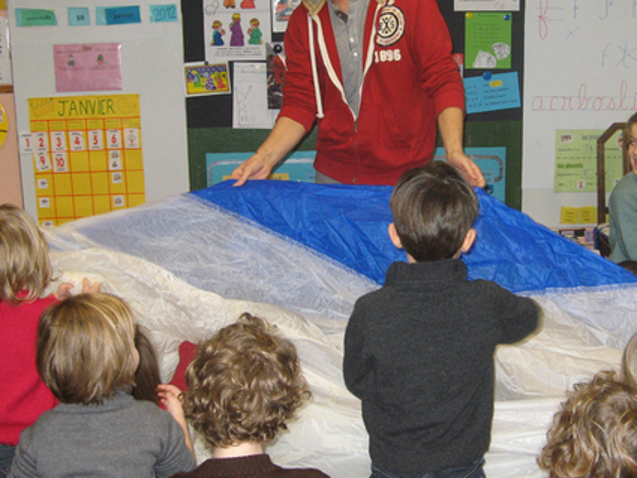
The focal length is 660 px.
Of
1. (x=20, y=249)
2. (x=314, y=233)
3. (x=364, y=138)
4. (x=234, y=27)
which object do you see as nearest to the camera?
(x=20, y=249)

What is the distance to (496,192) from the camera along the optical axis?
124 inches

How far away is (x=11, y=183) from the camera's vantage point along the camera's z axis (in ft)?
10.9

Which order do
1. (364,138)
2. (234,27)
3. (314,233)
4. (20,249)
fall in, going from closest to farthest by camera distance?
(20,249) < (314,233) < (364,138) < (234,27)

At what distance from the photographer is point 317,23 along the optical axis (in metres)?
2.13

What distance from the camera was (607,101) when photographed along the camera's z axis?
121 inches

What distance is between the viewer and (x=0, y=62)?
3.21m

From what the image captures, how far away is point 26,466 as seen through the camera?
3.61ft

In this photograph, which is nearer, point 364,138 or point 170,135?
point 364,138

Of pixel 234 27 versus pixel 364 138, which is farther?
pixel 234 27

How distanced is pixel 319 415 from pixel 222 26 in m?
2.23

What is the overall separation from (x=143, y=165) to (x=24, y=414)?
6.59 ft

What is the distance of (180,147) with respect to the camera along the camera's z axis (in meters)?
3.22

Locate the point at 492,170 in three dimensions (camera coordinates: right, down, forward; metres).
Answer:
(0.85, -0.34, 3.14)

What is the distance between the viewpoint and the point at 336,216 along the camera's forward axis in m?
1.79

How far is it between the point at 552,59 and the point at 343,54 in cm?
141

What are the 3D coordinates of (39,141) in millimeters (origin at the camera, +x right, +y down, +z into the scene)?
(-1318, -466, 3242)

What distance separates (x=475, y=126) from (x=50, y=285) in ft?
6.96

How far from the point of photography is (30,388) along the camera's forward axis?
1.37 meters

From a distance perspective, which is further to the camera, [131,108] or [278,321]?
[131,108]

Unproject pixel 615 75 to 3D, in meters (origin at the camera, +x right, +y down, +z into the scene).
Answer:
(1.43, -0.79, 3.06)

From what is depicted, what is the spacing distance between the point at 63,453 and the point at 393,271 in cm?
59

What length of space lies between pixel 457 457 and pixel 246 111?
2345 mm
